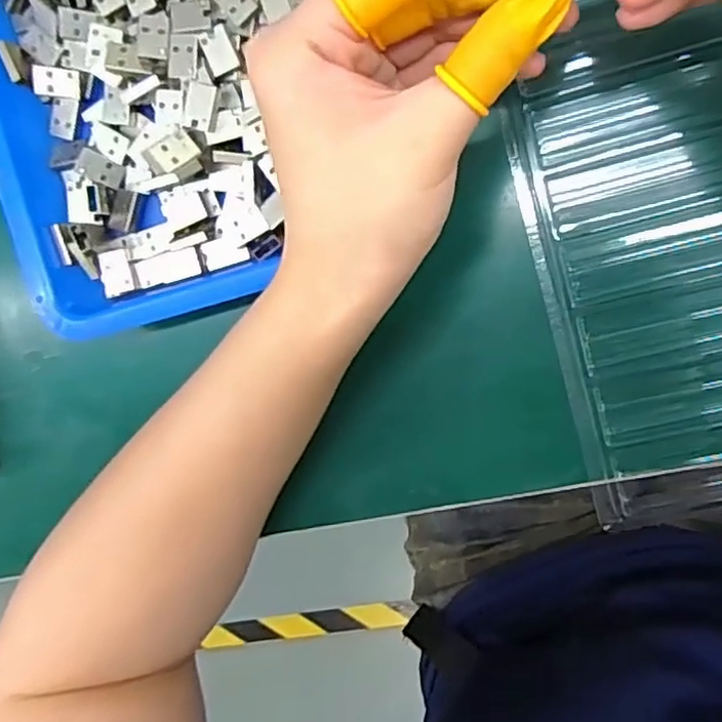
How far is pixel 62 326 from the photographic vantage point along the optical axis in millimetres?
288

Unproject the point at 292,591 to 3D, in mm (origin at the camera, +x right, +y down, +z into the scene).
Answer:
(-146, 559, 1681)

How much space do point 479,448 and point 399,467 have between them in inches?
1.44

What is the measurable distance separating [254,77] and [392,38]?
43 millimetres

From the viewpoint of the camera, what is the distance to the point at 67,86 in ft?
0.926

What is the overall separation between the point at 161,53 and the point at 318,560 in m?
1.580

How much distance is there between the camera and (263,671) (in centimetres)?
118.3

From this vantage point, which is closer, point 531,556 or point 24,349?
point 24,349

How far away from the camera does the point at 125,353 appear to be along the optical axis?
0.344 meters

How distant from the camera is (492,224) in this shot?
0.254m

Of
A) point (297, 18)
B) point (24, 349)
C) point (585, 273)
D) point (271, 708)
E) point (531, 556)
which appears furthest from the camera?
point (271, 708)

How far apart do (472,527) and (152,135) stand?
0.319 meters

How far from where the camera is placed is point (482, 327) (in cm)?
26.7

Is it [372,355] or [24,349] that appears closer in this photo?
[372,355]

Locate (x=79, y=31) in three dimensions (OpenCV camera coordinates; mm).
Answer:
(-113, -137, 270)

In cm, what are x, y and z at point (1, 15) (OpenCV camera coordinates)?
(-14.8, -14.7, 28.3)

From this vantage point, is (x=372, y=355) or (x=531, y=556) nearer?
(x=372, y=355)

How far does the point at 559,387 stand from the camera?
25.2 cm

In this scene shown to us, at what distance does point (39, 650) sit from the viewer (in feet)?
0.900

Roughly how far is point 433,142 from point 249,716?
1.174 metres

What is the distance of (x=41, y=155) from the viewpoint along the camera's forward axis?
29.0 cm

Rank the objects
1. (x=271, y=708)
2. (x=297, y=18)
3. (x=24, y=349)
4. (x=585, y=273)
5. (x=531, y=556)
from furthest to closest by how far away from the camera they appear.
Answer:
1. (x=271, y=708)
2. (x=531, y=556)
3. (x=24, y=349)
4. (x=585, y=273)
5. (x=297, y=18)

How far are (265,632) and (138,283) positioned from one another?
3.527 ft
